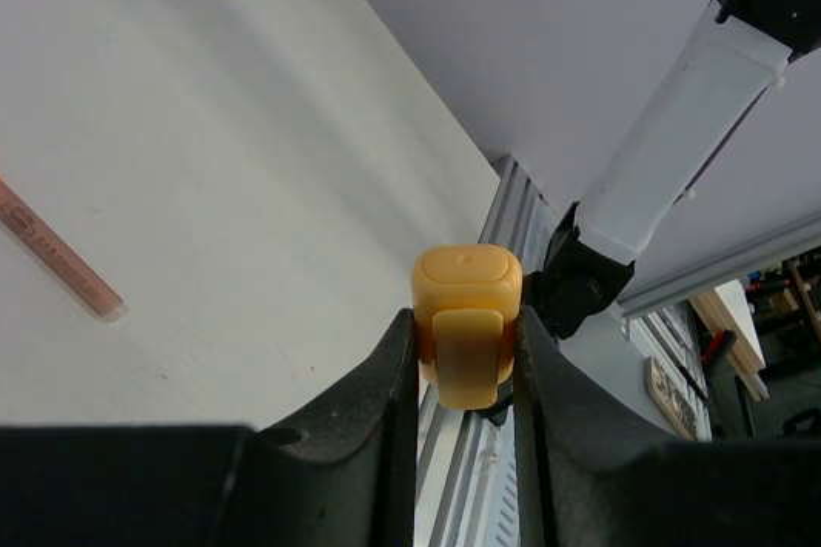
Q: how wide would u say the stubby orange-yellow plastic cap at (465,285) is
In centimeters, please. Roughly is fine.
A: In reality, the stubby orange-yellow plastic cap at (465,285) is 2 cm wide.
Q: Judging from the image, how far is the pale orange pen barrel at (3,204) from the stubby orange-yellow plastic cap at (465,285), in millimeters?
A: The pale orange pen barrel at (3,204) and the stubby orange-yellow plastic cap at (465,285) are 258 mm apart.
